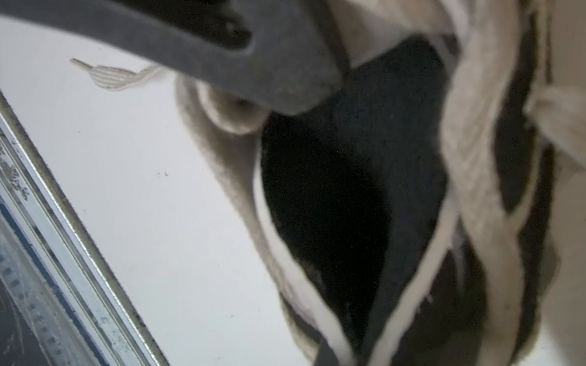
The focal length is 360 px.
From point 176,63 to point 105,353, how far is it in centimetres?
33.5

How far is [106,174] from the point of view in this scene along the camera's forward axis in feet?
0.814

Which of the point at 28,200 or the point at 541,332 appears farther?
the point at 28,200

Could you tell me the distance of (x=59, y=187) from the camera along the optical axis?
27.8 cm

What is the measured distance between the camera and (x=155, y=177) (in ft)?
0.747

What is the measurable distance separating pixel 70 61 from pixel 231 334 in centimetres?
17.9

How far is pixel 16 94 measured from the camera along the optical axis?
259mm

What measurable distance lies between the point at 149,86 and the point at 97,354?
0.234m

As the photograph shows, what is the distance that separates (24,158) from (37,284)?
0.348 feet

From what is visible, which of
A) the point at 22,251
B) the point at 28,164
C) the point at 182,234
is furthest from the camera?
the point at 22,251

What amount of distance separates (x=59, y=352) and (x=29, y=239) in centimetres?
10.2

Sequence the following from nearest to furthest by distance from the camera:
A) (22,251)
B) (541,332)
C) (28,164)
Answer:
(541,332)
(28,164)
(22,251)

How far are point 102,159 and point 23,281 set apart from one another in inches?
6.61

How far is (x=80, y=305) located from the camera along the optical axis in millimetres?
328

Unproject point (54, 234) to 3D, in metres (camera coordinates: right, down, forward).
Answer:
(-0.168, 0.031, 0.304)

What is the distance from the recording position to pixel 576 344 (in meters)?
0.147

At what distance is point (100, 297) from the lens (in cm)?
30.8

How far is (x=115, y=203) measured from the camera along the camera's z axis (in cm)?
25.5

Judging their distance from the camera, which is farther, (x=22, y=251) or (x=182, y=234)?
(x=22, y=251)

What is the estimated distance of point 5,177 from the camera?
1.030 feet

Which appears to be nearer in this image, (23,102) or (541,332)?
(541,332)

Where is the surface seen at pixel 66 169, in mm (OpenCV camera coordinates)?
(-143, -11, 265)

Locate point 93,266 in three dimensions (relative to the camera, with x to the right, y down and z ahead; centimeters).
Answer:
(-13.6, 5.2, 29.3)
